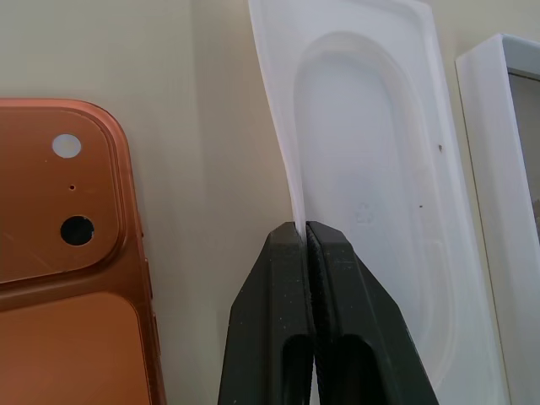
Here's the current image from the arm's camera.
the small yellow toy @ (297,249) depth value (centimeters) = no small yellow toy in this image
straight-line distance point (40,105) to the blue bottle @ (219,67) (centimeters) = no blue bottle visible
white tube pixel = can't see any white tube
